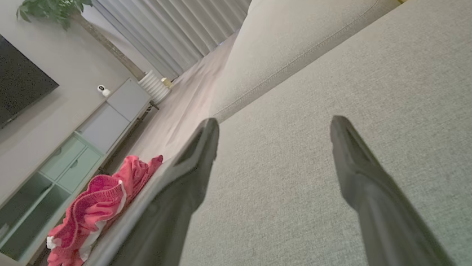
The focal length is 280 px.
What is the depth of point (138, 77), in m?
3.600
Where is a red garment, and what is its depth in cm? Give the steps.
Location: (96, 209)
Opposite edges: (75, 199), (109, 225)
Span in the image = sqrt((109 - 75)^2 + (225 - 199)^2) = 43 px
True span ≈ 7.7 cm
Distance from the camera = focal length * true span / span in the image = 280 * 7.7 / 43 = 50.1 cm
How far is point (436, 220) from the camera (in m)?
0.164
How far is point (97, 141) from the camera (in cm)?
243.2
